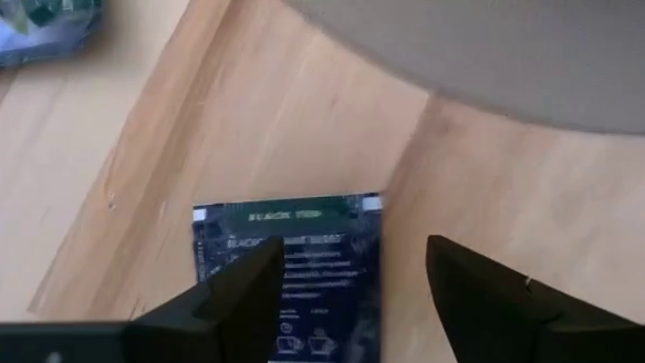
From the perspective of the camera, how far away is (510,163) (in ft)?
0.41

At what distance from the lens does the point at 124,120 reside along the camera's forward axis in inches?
5.04

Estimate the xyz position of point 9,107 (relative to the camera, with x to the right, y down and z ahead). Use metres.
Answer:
(-0.113, -0.027, 0.129)

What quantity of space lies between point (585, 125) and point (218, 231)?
13.2 cm

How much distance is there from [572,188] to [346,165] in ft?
0.26

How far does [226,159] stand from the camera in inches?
4.97

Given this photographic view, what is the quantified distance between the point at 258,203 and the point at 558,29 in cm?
12.0

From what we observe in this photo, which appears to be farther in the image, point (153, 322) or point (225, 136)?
point (225, 136)

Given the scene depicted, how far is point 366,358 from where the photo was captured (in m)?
0.11

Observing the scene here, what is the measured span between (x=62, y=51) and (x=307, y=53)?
0.270ft

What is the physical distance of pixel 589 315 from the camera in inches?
2.35

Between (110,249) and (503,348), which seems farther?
(110,249)

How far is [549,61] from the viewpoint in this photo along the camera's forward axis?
0.12 meters

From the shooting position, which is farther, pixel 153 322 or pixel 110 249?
pixel 110 249

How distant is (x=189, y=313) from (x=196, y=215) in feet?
0.23

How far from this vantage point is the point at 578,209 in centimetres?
12.2

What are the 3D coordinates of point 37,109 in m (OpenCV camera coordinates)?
(-0.103, -0.026, 0.129)

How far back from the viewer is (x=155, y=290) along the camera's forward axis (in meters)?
0.12

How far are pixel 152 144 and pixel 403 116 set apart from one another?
0.09 meters

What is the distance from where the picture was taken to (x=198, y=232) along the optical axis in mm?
124

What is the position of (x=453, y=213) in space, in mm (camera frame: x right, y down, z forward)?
(45, 11, 123)
